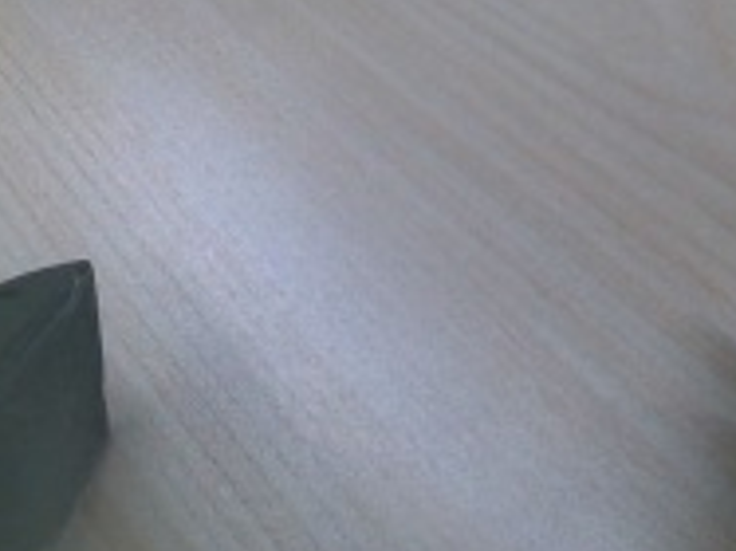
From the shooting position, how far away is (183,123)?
126 mm

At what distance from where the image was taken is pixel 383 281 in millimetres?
115

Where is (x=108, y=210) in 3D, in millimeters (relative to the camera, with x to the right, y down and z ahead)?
(-37, -9, 120)

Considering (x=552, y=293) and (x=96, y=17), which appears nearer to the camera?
(x=552, y=293)

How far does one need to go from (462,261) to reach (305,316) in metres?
0.022

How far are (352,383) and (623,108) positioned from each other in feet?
0.191

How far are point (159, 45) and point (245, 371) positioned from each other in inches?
2.23

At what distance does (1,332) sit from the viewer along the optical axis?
76mm

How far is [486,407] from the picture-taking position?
108 mm

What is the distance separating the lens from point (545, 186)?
12.1 cm

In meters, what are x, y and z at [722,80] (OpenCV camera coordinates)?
(0.054, -0.030, 0.130)

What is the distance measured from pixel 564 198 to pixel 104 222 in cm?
6.4

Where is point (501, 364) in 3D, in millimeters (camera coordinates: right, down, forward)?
(17, 11, 110)

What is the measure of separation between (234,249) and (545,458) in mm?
49

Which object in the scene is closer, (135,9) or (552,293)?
(552,293)

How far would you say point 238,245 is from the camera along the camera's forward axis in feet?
0.383

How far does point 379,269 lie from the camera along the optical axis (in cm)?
11.6

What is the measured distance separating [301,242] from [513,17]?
52 millimetres

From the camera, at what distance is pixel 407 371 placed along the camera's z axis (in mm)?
110

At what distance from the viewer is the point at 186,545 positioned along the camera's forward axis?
4.00 inches
